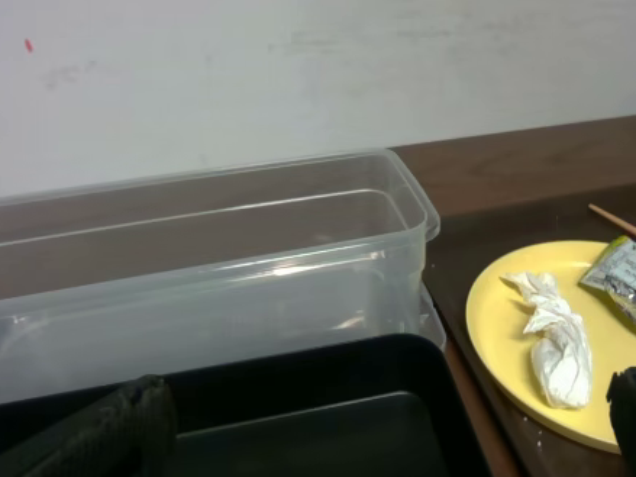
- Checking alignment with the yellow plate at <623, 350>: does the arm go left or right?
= right
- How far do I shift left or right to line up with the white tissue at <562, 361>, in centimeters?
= right: 10.1
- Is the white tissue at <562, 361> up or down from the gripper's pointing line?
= down
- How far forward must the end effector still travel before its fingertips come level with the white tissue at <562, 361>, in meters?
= 0.139
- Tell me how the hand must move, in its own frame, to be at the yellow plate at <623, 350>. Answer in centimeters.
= right: 15.4, down: 13.2, forward: 17.0
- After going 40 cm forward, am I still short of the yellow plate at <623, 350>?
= no
